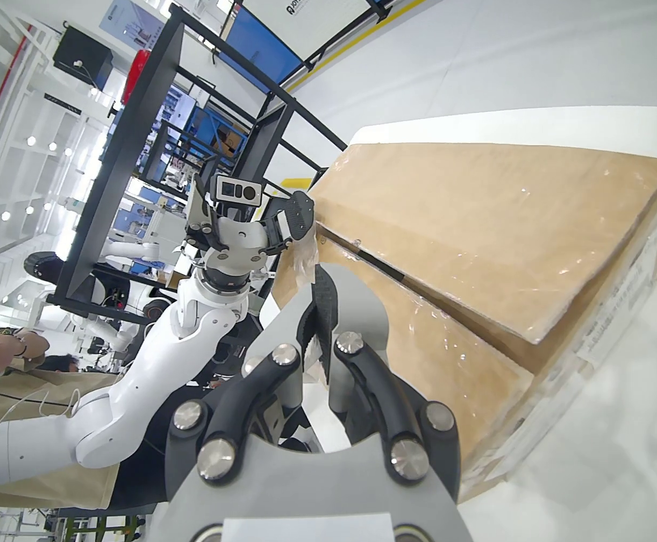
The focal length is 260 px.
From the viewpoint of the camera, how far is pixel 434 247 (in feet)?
0.60

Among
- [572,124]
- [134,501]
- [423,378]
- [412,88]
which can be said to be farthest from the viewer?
[412,88]

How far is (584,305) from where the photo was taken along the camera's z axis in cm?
12.6

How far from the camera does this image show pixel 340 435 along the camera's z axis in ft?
1.32

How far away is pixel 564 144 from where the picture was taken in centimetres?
28.9

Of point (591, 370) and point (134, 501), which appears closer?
point (591, 370)

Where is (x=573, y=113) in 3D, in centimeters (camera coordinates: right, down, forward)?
(29.7, -19.0, 29.1)

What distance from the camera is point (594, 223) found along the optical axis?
0.401 ft

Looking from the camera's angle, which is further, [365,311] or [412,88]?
[412,88]

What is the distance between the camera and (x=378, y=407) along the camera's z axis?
69 millimetres

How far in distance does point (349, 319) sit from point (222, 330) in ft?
1.20

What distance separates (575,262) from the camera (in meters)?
0.12

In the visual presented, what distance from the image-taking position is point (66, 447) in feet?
1.21

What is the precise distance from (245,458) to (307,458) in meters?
0.01

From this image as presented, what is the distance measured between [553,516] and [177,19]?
104.1 centimetres

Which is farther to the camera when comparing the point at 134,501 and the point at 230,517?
the point at 134,501

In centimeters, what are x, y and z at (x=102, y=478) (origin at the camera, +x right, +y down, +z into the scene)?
(-48.0, 44.0, 50.7)

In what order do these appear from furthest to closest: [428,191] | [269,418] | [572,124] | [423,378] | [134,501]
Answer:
[134,501] > [572,124] > [428,191] > [423,378] > [269,418]

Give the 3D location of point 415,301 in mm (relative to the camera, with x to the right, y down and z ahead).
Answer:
(60, 24, 184)

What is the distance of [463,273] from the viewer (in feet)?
0.52

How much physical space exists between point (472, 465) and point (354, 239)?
0.18 meters

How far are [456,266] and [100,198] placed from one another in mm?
805

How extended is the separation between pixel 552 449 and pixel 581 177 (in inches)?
9.37
